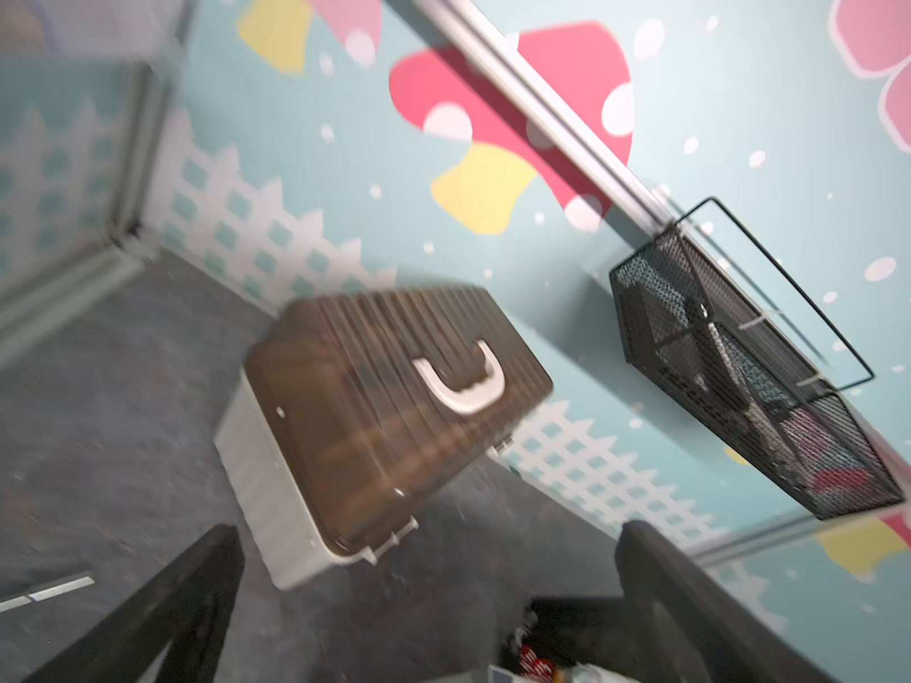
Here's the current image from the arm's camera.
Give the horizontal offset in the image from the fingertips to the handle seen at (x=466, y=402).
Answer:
The side-to-side move that centers the gripper on the handle seen at (x=466, y=402) is 34 mm to the right.
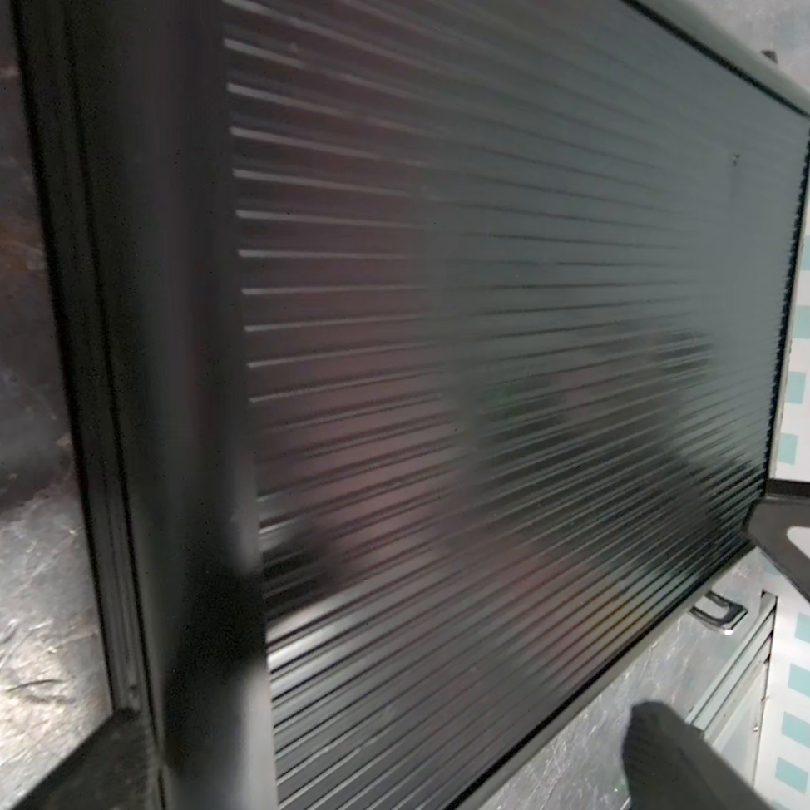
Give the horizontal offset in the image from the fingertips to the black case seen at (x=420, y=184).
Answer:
The side-to-side move that centers the gripper on the black case is 6 mm to the right.
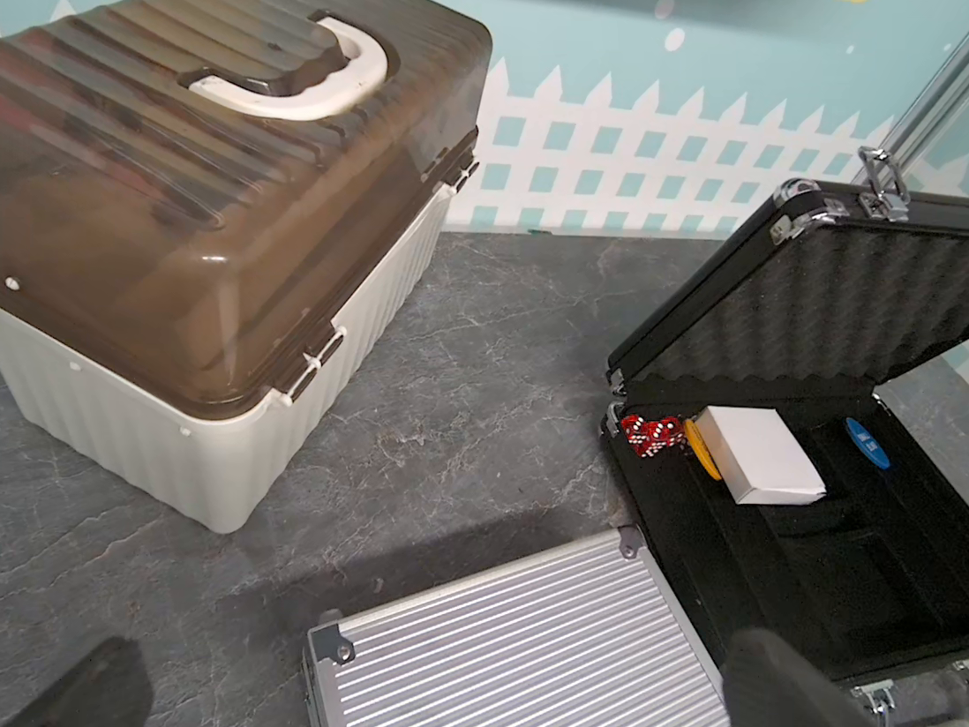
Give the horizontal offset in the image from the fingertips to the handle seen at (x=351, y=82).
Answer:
The side-to-side move that centers the gripper on the handle seen at (x=351, y=82) is 45 mm to the left.
